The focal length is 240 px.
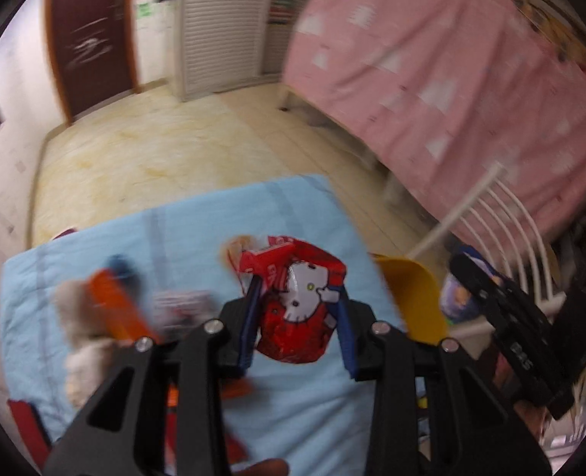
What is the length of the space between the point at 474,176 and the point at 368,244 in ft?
2.30

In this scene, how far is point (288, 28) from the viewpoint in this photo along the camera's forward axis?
158.3 cm

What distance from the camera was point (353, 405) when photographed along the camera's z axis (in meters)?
0.19

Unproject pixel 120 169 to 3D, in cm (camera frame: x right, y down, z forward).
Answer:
(-113.1, -43.7, 119.3)

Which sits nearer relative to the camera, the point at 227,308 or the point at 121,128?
the point at 227,308

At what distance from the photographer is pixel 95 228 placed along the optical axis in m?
0.23

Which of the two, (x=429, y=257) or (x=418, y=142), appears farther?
(x=429, y=257)

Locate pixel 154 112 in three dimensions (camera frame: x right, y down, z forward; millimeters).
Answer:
(-1180, -1041, 1527)

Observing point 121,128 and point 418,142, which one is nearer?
point 418,142

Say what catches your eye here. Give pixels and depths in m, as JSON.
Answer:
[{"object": "red wrapper", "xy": [297, 312], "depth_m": 0.090}, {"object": "blue mat", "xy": [301, 407], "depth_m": 0.181}]

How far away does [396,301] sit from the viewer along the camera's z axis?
0.51 meters

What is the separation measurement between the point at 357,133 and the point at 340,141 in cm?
31.5

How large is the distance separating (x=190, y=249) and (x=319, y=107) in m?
1.51

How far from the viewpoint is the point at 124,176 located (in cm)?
117.1

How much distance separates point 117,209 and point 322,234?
4.258 feet

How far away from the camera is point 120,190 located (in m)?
1.12

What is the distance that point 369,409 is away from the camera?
189 millimetres

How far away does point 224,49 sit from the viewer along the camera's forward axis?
1438mm
